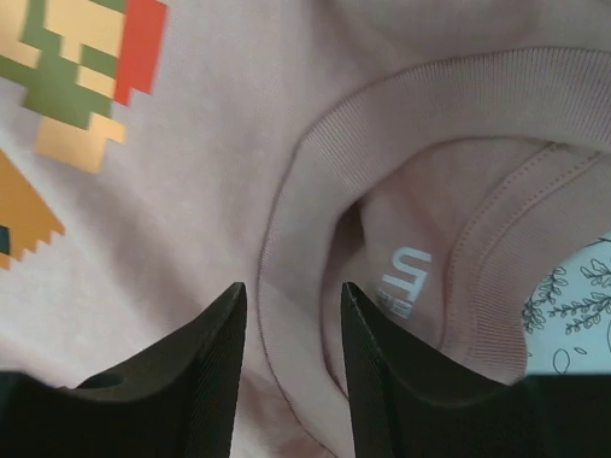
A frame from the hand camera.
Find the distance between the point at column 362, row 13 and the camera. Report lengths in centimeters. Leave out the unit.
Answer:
12.8
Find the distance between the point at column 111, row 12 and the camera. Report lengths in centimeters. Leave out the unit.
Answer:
15.1
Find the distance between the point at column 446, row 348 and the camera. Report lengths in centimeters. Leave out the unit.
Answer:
15.8
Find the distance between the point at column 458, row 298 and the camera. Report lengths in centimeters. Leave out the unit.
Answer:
15.3
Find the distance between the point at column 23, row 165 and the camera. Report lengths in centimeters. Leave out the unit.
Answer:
17.8
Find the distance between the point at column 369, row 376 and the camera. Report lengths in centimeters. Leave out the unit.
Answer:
9.1
